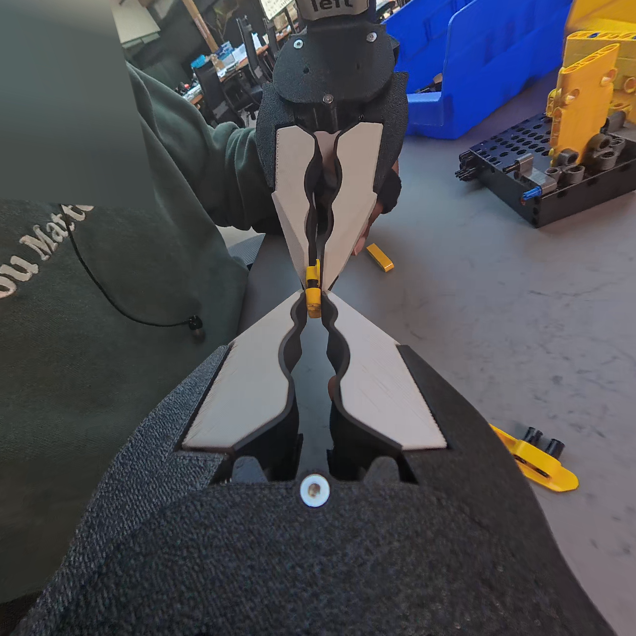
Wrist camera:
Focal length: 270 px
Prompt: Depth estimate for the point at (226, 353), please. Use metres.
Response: 0.091 m

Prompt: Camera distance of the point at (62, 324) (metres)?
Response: 0.174 m

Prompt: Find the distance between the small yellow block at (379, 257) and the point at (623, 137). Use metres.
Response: 0.157 m

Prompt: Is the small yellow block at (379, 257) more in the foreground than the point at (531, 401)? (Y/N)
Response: N

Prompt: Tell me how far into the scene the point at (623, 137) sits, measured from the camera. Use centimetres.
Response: 15.8 cm

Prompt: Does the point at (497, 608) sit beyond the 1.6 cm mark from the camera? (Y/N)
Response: Y

